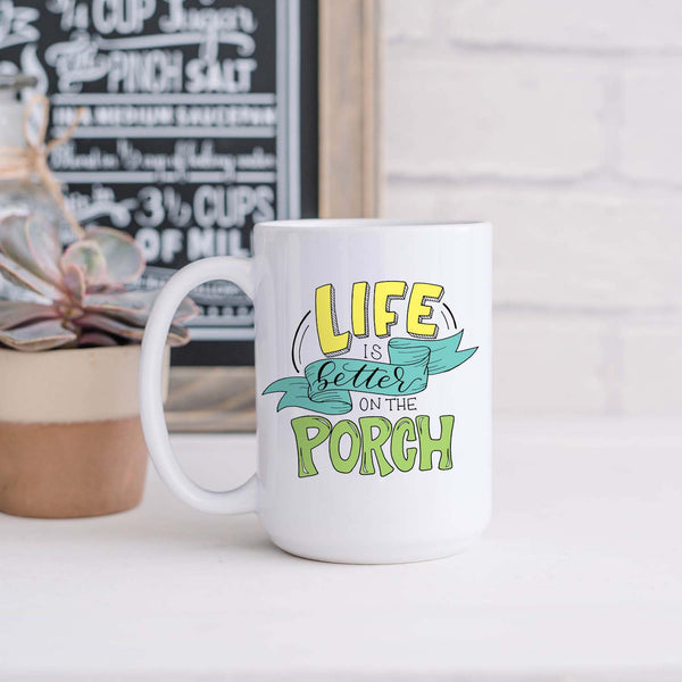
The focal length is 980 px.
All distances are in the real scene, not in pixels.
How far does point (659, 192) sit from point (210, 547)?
54 centimetres

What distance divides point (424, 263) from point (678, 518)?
0.24 meters

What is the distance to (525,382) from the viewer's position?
34.9 inches

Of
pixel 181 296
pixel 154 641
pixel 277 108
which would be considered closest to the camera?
pixel 154 641

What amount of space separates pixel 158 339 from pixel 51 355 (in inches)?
3.4

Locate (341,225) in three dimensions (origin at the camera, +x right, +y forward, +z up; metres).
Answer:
(0.00, 0.50, 0.06)

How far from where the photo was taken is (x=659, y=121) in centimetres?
86

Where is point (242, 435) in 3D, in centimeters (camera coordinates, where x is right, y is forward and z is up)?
(-8, 79, -8)

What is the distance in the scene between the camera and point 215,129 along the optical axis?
802mm

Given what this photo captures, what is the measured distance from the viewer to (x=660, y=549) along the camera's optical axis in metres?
0.53

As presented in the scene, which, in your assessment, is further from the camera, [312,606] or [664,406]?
[664,406]

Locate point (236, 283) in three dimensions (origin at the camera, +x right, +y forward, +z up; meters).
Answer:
(-0.06, 0.53, 0.03)

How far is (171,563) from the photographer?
51cm

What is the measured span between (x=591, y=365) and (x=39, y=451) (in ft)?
1.68

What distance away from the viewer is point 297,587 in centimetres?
47

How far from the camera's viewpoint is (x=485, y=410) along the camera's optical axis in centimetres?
52

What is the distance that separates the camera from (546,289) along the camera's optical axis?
0.87 metres

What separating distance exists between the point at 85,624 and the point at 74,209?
0.46 metres

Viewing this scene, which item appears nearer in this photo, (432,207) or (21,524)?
(21,524)

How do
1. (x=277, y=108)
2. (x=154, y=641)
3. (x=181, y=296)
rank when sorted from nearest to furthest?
(x=154, y=641) → (x=181, y=296) → (x=277, y=108)

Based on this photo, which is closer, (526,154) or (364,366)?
(364,366)

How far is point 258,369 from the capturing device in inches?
20.6
